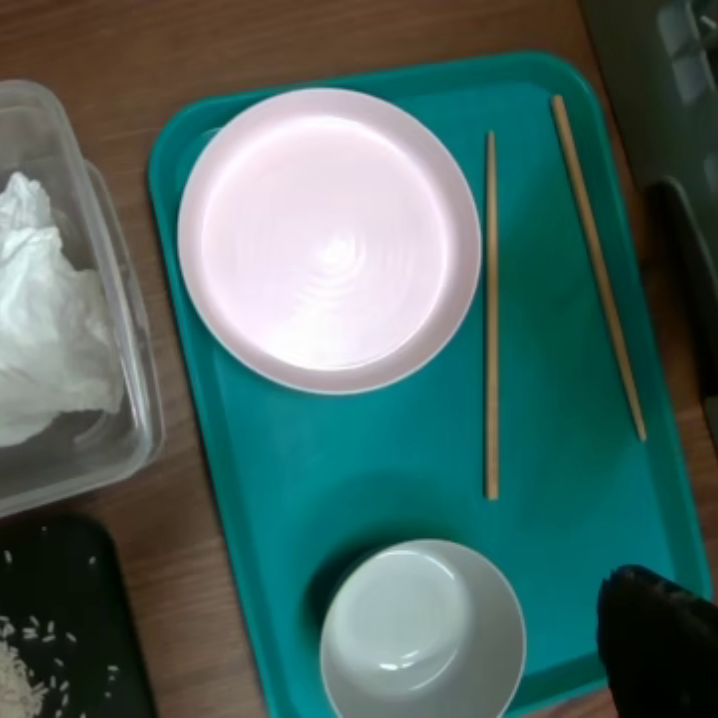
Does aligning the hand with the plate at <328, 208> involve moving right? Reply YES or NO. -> YES.
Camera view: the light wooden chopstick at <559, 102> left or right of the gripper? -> Right.
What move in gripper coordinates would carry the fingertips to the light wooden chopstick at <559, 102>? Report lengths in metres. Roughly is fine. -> Right 0.18 metres / up 0.04 metres / forward 0.40 metres.
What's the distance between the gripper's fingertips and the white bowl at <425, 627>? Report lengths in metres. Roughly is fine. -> 0.34 metres.
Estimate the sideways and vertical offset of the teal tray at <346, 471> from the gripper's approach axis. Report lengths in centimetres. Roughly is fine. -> Right 3 centimetres / down 17 centimetres.
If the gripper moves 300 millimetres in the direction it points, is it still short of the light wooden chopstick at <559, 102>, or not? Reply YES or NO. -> YES.
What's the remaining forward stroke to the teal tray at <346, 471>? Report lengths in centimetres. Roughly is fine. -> 26 centimetres.
